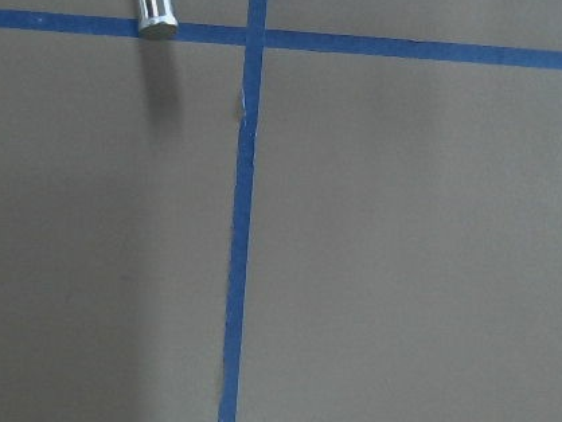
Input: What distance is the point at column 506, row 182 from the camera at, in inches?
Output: 14.1 inches
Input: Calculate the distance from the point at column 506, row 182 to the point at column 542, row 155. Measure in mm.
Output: 26 millimetres
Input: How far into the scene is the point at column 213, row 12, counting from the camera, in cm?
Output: 34.6 centimetres
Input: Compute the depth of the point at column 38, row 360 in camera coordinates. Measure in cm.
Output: 33.8 centimetres
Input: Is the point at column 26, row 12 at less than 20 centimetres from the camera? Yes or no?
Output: no
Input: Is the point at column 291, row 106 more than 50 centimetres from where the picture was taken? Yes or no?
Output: no
